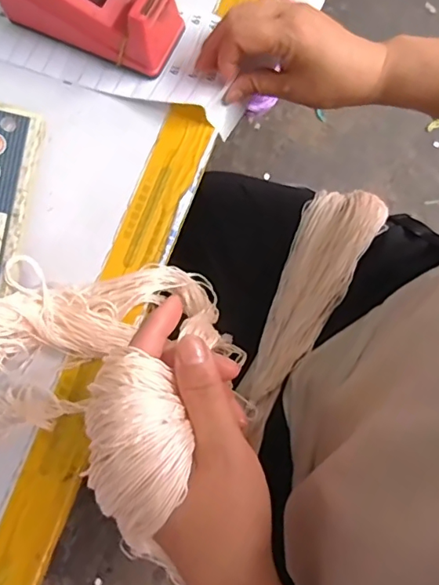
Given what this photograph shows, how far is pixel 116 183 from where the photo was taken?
0.41m

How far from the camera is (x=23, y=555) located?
371 millimetres

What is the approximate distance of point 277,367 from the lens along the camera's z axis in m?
0.47

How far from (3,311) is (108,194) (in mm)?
124

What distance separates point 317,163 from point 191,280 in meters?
0.77

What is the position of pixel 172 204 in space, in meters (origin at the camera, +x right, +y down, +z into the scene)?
(-0.038, -0.071, 0.402)

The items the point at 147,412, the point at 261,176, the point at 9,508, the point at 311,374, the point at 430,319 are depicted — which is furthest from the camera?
the point at 261,176

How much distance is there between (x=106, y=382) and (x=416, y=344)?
16.2cm

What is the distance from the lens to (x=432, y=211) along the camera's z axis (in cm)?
109.7

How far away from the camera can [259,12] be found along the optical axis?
1.186ft

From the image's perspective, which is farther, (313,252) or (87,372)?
(313,252)

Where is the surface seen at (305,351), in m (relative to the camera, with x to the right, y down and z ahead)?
(0.078, 0.053, 0.477)

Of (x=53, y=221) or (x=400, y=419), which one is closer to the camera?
(x=400, y=419)

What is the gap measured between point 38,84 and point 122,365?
0.29m

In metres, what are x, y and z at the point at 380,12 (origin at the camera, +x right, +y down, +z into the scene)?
(0.394, -0.685, 1.183)

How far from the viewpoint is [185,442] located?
0.24 m

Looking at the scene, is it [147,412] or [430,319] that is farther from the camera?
[430,319]

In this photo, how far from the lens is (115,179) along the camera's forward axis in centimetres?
41.1

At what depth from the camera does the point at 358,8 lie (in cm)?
117.5

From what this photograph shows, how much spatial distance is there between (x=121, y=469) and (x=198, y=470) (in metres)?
0.04

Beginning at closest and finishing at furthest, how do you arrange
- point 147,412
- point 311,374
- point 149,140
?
point 147,412
point 149,140
point 311,374

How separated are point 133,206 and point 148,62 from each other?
12.0 cm

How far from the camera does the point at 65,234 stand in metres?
0.40
